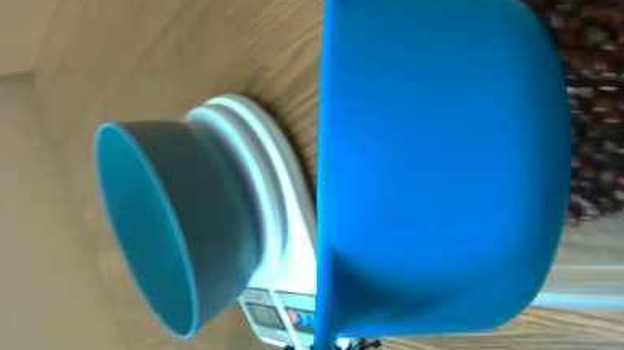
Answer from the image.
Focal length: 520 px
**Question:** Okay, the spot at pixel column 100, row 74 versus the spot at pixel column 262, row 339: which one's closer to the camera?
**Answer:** spot at pixel column 262, row 339

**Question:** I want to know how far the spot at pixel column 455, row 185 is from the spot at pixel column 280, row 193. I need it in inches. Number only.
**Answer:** 10.7

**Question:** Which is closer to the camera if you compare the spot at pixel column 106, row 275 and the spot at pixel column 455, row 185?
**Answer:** spot at pixel column 455, row 185

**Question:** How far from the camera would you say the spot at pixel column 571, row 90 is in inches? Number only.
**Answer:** 6.9

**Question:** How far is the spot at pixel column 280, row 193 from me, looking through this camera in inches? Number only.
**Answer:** 14.3

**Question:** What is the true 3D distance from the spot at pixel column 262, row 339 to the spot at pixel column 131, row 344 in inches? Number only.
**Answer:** 27.2

